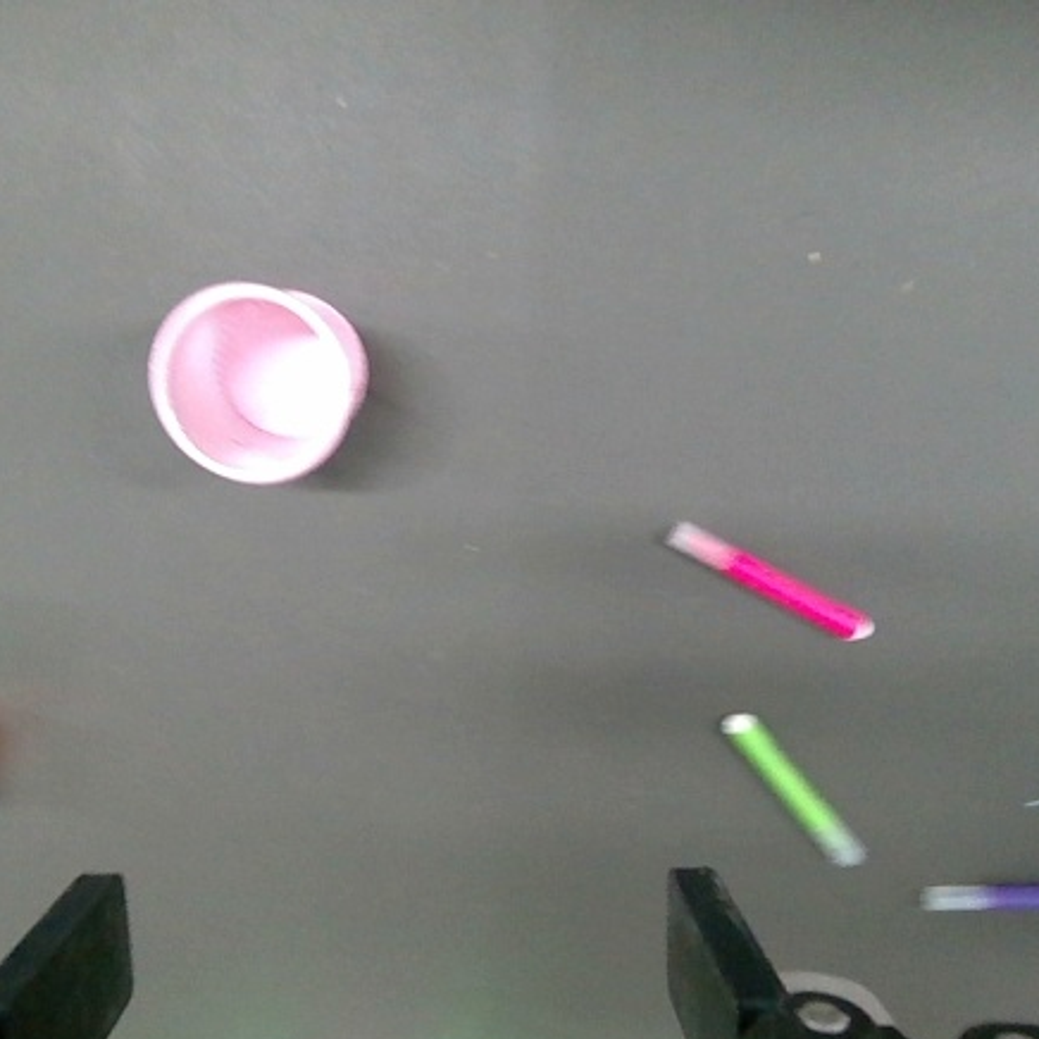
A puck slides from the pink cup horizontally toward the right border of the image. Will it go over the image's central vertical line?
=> yes
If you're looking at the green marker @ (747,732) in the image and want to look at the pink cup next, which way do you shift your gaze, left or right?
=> left
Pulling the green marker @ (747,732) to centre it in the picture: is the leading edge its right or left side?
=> left
